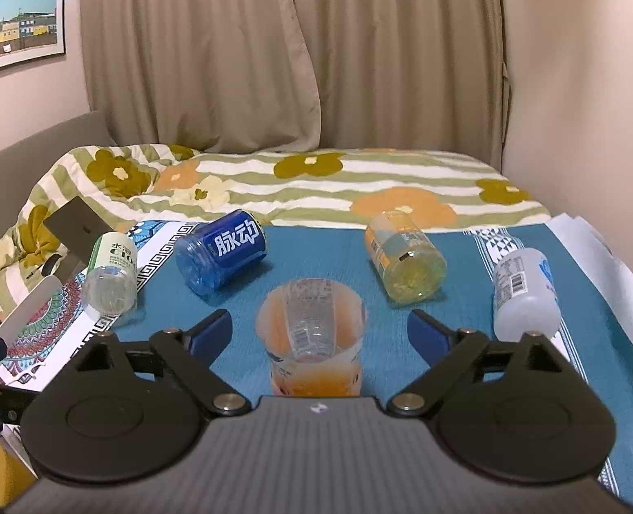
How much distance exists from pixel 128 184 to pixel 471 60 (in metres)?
1.605

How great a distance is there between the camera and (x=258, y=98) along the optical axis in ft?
4.079

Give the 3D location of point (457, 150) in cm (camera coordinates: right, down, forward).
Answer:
(69.6, -51.6, 131.9)

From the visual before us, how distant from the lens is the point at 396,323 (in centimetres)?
25.5

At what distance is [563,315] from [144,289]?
45.5 centimetres

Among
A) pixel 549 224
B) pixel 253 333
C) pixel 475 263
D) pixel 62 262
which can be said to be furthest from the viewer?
pixel 62 262

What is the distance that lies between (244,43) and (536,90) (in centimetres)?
124.8

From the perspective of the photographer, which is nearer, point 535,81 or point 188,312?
point 188,312

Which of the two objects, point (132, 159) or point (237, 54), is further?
point (132, 159)

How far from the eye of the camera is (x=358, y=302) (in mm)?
161

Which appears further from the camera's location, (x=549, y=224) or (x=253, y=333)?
(x=549, y=224)

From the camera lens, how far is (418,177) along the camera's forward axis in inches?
37.68

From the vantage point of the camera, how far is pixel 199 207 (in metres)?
0.907

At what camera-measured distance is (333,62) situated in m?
1.164

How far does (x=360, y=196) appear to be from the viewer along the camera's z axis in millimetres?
883

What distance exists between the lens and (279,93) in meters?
1.213

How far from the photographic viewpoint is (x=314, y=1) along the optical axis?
3.086 ft

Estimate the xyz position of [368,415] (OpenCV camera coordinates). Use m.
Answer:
(0.010, 0.032, 0.055)

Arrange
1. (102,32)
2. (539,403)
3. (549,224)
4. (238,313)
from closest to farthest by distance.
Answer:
(539,403), (238,313), (549,224), (102,32)

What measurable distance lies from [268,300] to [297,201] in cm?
73.5

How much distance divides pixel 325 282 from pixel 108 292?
0.232m

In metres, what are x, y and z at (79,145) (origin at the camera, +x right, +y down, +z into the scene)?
(-1.211, -0.551, 1.117)

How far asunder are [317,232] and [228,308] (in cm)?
15.9
